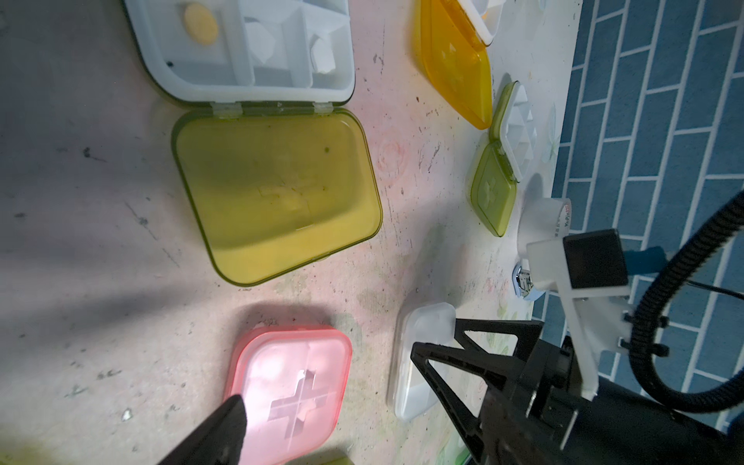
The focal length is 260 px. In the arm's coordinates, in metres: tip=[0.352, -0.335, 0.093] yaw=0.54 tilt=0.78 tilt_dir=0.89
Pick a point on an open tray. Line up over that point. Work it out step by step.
Open tray: at (240, 44)
Going straight down, the gripper lands at: (283, 330)
Offset right in the picture ≈ -0.011 m
Offset up in the picture ≈ 0.121 m
Picture right, in the arm's axes = (cos(yaw), sin(yaw)) = (cos(0.54), sin(0.54)) = (0.858, 0.514)
Picture up, in the arm's axes = (-sin(yaw), cos(yaw)) = (-0.514, 0.858)
Move = offset right · picture right + offset up · picture up = -0.011 · (0.858, 0.514) + 0.121 · (-0.514, 0.858) = (-0.072, 0.098) m
New position = tip + move = (0.352, -0.335) + (-0.072, 0.098) = (0.280, -0.237) m
Distance to move = √((-0.072)² + 0.098²) = 0.122 m
Lined up to begin with (within 0.02 m)? 0.122 ≥ 0.02, so no
